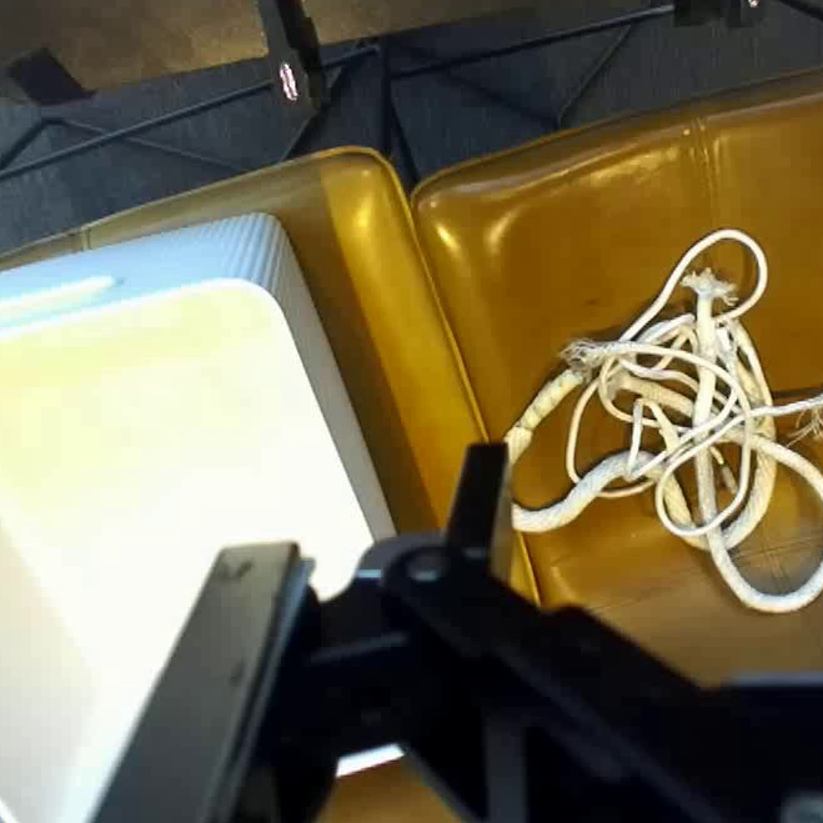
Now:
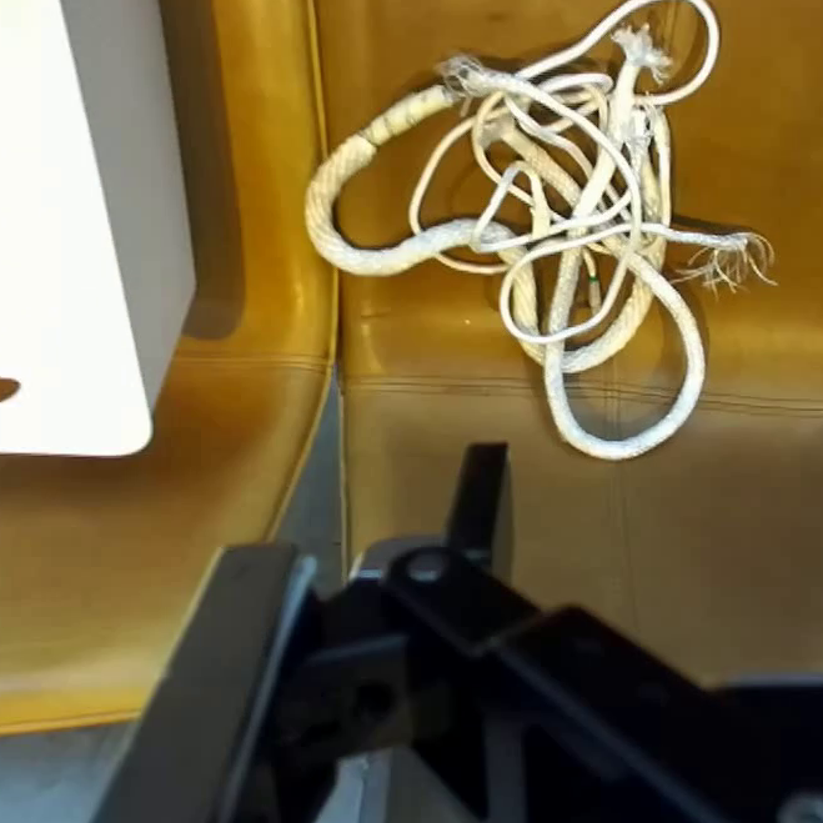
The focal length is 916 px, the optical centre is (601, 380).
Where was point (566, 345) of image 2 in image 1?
[721, 527]
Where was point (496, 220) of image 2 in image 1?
[639, 451]
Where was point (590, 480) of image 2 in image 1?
[782, 633]
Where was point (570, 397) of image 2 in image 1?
[739, 568]
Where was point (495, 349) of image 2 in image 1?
[663, 550]
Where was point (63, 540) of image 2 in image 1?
out of view
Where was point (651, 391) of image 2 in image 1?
[801, 539]
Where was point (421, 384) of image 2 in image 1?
[613, 600]
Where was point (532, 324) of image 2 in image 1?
[688, 519]
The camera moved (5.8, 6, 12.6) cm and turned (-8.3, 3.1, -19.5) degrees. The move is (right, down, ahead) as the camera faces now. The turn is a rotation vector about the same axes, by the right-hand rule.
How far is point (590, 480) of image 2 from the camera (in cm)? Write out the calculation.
Match in image 1: (782, 633)
Lens distortion: small
Without the rotation = (782, 633) rotated by (8.3, -3.1, 19.5) degrees = (658, 531)
Shift in x = 658 − 590 = 68 px
Pixels from centre = 658 − 601 = 57 px
Depth = (focal length × move right − pixels from centre × move ahead) ÷ shift = (916 × 5.8 − 57 × 12.6) ÷ 68 = (5312.8 − 718.2) ÷ 68 = 4594.6 ÷ 68 = 67.6 cm
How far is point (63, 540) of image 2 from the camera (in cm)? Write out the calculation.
Match in image 1: out of view, so can't triangulate
Depth ≈ 58.6 cm
